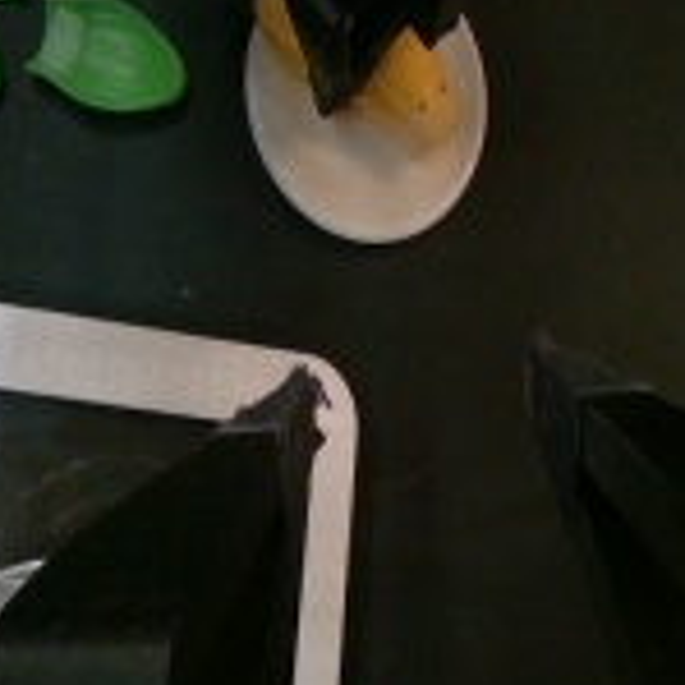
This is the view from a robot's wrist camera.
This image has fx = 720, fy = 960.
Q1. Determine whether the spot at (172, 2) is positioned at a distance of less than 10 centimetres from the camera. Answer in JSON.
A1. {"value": false}

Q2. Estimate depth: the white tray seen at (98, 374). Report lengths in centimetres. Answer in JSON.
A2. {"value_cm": 30.5}

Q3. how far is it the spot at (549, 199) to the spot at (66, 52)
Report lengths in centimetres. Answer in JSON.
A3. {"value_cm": 23.1}

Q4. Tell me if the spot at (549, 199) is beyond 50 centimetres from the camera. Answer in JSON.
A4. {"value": false}

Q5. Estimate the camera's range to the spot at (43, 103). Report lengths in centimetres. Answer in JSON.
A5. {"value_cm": 32.8}

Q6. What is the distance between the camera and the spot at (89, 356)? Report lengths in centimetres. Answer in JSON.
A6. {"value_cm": 30.5}

